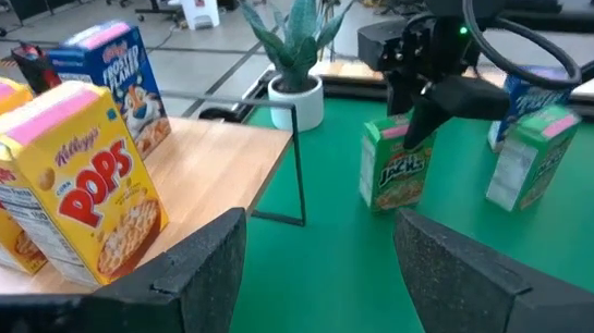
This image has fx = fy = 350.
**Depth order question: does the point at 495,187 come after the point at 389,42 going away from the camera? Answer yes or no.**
yes

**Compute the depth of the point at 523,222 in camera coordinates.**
451 mm

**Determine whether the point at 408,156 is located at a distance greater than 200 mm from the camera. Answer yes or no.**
yes

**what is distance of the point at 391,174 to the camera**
436 mm

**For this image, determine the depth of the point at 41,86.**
2767 mm

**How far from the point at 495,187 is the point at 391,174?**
144 mm

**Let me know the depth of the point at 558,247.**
419 mm

